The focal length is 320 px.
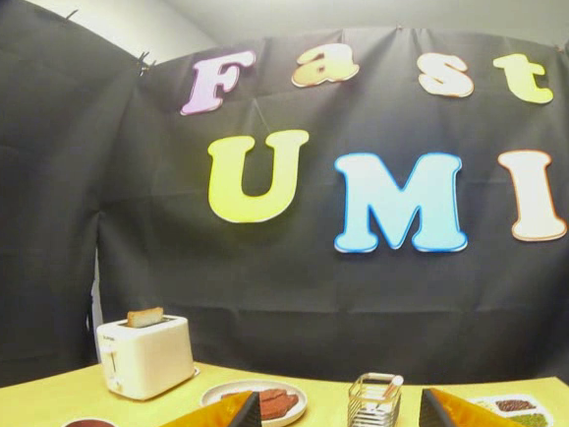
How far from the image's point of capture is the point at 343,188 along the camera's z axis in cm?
85.3

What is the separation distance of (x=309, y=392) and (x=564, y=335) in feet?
2.228

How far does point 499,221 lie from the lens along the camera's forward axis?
690 mm

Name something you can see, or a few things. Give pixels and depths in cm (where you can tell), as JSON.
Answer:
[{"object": "white toaster", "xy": [143, 354], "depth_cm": 51.6}, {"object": "small tray", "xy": [517, 411], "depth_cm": 32.2}, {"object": "wire holder", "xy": [375, 406]}]

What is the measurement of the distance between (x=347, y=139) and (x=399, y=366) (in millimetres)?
720

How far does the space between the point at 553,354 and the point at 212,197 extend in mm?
1102

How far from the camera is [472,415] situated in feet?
0.284

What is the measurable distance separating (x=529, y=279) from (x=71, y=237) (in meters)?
1.465

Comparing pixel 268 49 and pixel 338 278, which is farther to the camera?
pixel 268 49

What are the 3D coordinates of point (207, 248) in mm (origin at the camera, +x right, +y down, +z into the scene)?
(-228, 111, 932)

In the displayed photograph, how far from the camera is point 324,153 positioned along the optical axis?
0.905m

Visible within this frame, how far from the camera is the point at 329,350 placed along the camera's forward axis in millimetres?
729

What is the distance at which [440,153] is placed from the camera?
2.625ft

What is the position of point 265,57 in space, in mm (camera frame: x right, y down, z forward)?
(-101, -708, 1135)

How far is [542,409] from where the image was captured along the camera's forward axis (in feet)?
0.984

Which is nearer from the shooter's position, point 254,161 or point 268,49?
point 254,161

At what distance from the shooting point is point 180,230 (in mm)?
982

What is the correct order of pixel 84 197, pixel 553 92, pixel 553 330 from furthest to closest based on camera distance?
pixel 84 197 > pixel 553 92 > pixel 553 330
